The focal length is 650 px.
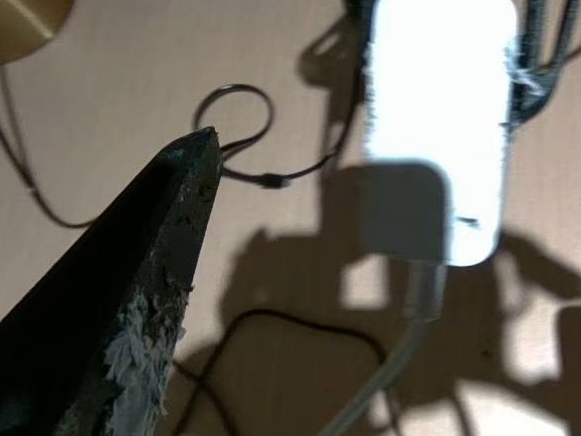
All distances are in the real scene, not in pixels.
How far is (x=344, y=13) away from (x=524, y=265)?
0.889 ft

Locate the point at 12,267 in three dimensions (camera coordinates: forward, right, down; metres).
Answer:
(0.571, -0.219, 0.038)

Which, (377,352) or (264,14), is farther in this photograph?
(264,14)

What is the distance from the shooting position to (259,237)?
51.0 centimetres

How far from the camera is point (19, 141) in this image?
613 mm

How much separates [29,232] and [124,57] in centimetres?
17.2

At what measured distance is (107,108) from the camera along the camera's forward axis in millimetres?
597

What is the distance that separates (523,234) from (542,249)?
0.017 m

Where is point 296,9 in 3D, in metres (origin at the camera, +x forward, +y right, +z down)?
(0.573, 0.006, -0.185)

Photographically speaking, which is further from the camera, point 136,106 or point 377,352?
point 136,106

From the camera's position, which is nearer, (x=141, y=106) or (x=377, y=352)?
(x=377, y=352)

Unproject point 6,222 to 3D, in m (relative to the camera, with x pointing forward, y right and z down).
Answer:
(0.588, -0.231, 0.002)

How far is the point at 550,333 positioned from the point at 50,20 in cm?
51.6

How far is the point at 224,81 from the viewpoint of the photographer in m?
0.570

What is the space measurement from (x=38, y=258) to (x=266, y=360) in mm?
215

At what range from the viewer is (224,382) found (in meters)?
0.482

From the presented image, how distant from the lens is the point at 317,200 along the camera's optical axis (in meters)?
0.505

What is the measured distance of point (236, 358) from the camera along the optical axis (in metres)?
0.485

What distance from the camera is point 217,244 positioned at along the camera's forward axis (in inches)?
20.41

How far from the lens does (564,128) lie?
17.98 inches

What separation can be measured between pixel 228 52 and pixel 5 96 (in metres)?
0.211
